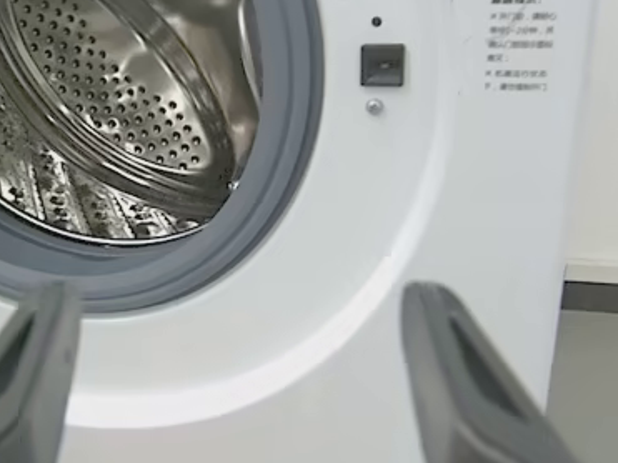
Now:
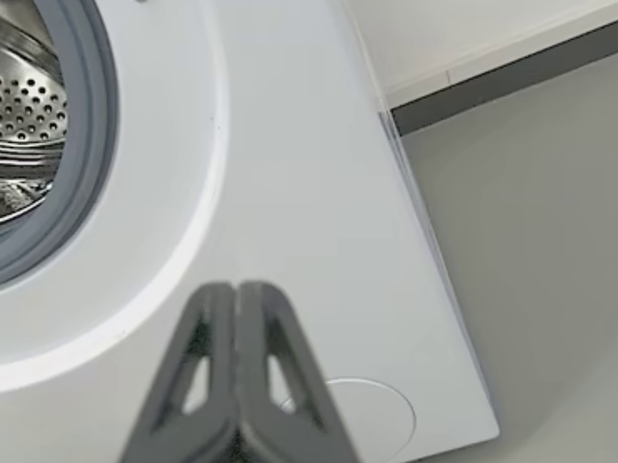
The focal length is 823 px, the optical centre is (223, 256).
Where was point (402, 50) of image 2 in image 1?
hidden
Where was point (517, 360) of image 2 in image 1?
out of view
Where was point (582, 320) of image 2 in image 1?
out of view
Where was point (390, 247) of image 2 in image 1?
hidden
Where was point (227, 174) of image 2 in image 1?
[371, 316]
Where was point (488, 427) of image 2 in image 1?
out of view
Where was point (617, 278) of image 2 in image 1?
out of view
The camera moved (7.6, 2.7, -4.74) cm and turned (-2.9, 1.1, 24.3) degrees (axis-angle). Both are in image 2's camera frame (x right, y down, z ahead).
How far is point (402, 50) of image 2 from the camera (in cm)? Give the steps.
In image 1: hidden, so can't triangulate
Depth ≈ 109.0 cm
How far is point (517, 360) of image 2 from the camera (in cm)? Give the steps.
In image 1: out of view, so can't triangulate
Depth ≈ 75.9 cm
